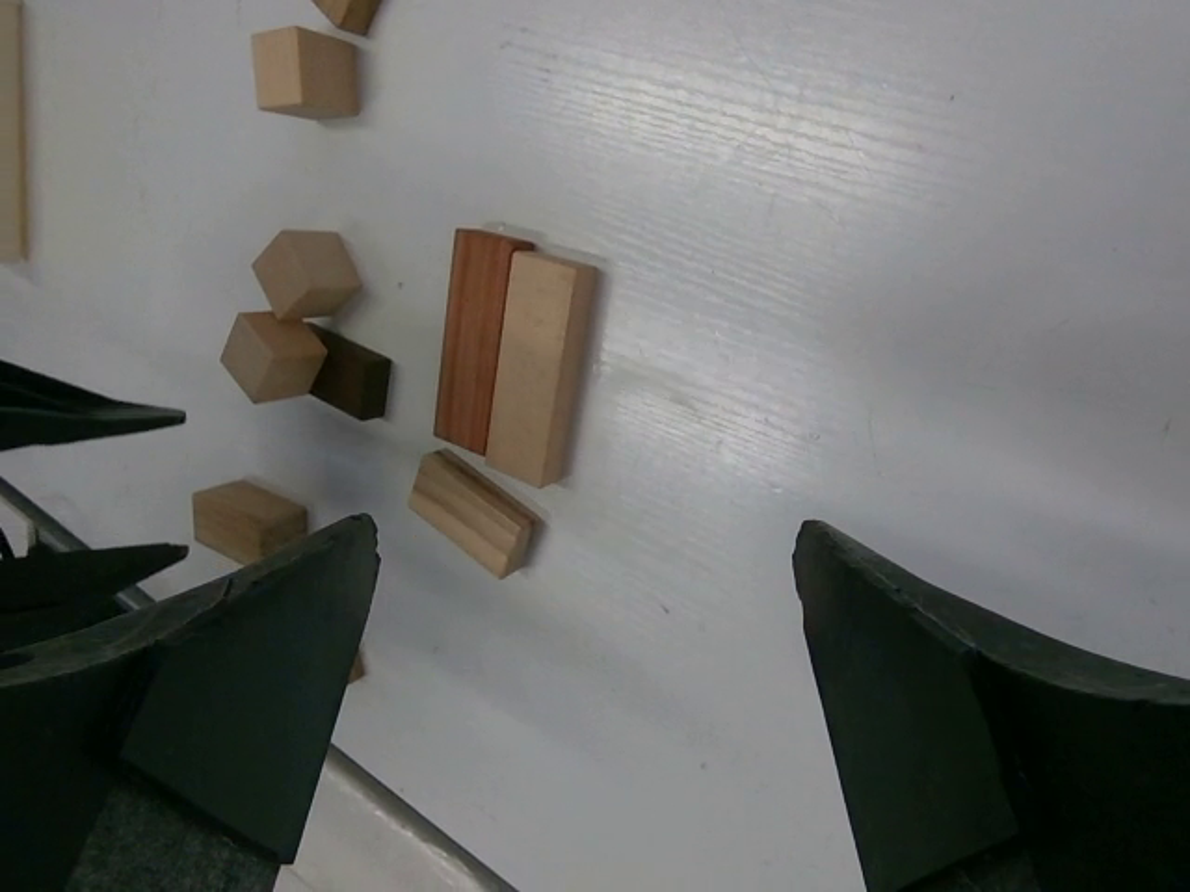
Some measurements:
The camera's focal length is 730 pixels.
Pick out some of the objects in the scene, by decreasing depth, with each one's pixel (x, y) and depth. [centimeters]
1. light wooden block: [242, 521], 38.1 cm
2. dark brown wooden block: [354, 380], 33.6 cm
3. wooden cube: [302, 274], 31.8 cm
4. light wooden block: [272, 359], 31.7 cm
5. light wooden block: [476, 515], 31.5 cm
6. light wooden block: [302, 73], 29.3 cm
7. reddish brown wooden block: [482, 261], 28.5 cm
8. light wooden block: [549, 301], 27.4 cm

